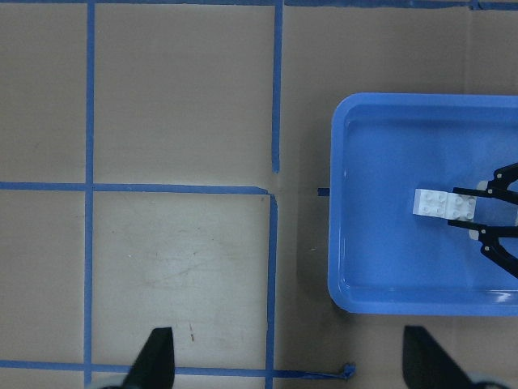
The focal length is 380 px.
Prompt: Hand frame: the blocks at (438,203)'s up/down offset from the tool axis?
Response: 1.5 cm up

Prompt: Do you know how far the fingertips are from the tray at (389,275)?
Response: 36.1 cm

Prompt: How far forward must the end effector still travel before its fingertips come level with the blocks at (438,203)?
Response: 30.4 cm

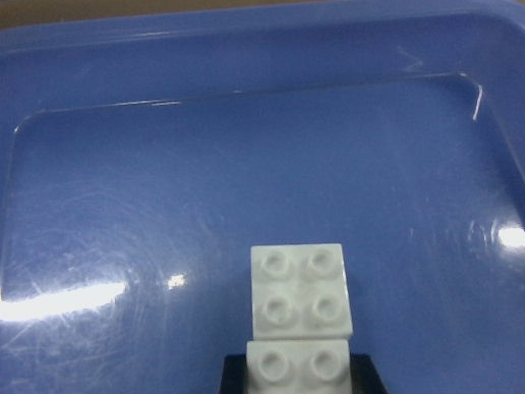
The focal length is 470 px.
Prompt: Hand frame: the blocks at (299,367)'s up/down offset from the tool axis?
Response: 1.3 cm up

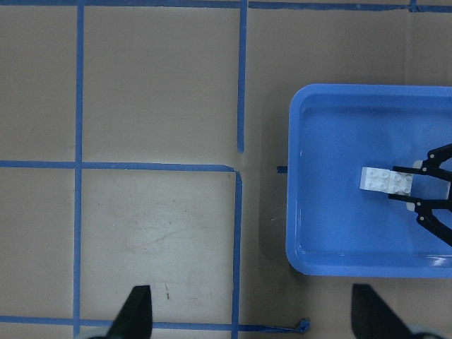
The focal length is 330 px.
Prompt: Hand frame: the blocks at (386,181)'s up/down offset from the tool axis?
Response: 0.9 cm up

